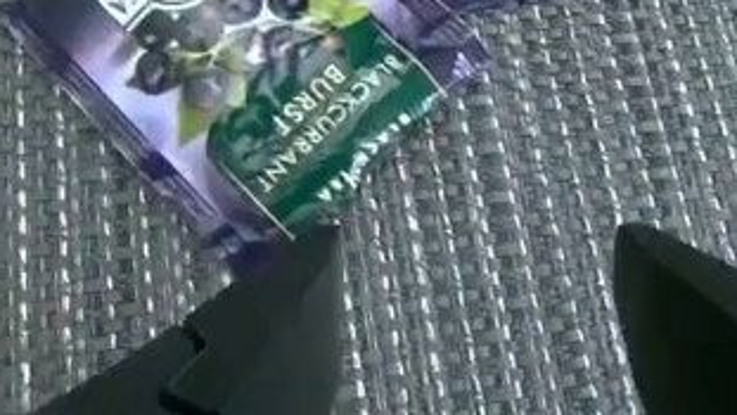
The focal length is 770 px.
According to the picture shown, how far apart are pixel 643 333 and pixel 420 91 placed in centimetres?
8.0

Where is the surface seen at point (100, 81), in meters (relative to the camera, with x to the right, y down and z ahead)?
(-0.054, -0.026, 0.158)

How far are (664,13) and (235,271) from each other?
4.38 inches

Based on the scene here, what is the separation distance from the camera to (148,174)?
6.07 inches

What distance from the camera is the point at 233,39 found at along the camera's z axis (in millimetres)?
161

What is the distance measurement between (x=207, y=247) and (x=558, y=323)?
0.070m

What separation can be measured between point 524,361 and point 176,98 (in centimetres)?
8.7

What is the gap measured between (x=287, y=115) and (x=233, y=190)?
0.019m

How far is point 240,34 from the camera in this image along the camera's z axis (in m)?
0.161

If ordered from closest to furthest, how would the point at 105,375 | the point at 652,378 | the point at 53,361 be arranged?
the point at 105,375
the point at 652,378
the point at 53,361

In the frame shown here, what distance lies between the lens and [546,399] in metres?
0.150

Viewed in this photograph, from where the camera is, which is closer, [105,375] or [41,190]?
[105,375]

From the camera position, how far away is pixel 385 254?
0.155 m

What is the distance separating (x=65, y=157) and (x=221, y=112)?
3.1 centimetres

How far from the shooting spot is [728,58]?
0.169 meters

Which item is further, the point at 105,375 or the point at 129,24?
the point at 129,24

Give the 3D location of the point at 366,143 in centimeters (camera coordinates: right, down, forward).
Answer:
(0.0, -1.3, 15.8)

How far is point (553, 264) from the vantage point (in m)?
0.156

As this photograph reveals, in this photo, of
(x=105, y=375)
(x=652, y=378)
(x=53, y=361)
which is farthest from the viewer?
(x=53, y=361)

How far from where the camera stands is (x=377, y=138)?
0.158 metres

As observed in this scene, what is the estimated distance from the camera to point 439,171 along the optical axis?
15.9 cm

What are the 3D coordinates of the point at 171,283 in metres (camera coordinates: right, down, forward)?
(-0.037, 0.014, 0.150)
